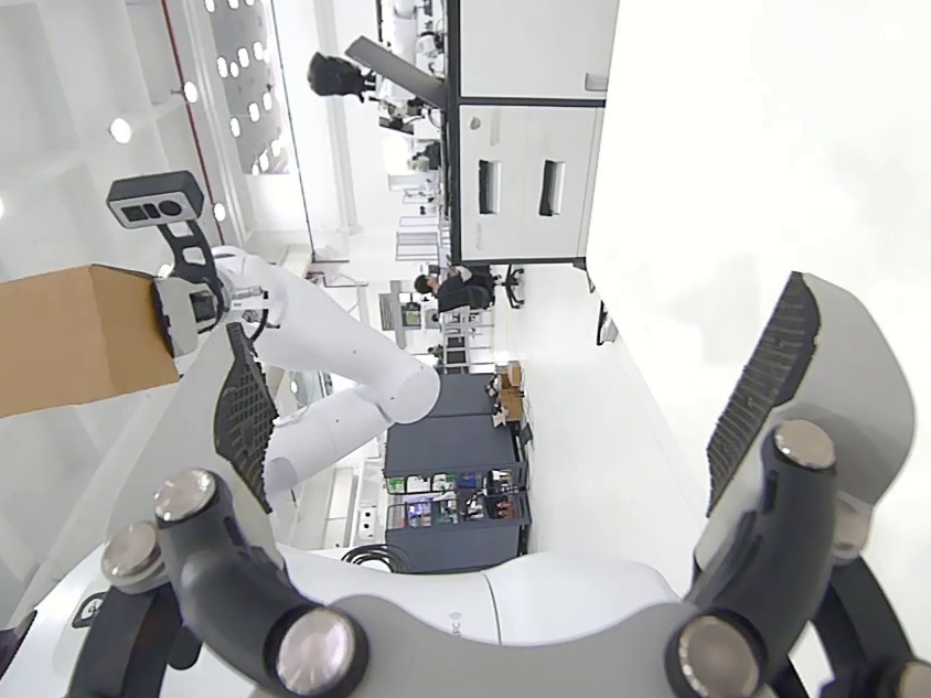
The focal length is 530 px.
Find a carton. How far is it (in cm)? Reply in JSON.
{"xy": [61, 340], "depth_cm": 31.0}
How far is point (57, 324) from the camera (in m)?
0.309
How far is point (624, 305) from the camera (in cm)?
71.5
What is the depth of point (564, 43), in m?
0.957
